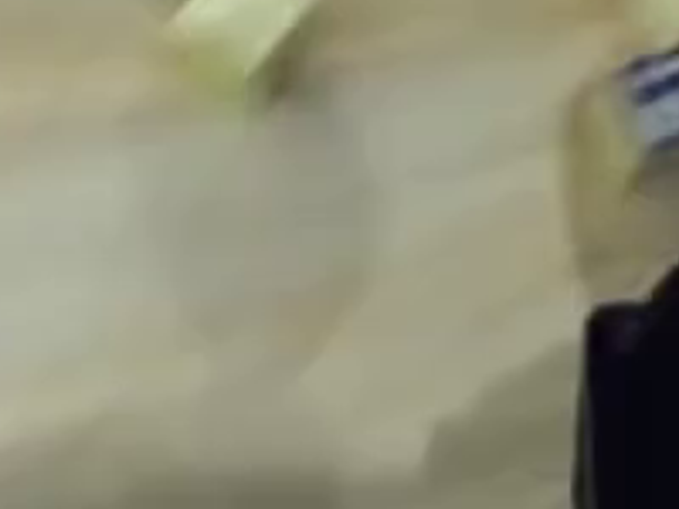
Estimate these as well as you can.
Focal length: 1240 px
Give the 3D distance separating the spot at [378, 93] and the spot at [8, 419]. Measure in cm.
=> 14.3 cm
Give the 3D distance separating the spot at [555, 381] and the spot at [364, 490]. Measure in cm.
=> 6.4 cm
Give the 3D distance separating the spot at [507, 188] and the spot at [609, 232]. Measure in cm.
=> 3.5 cm
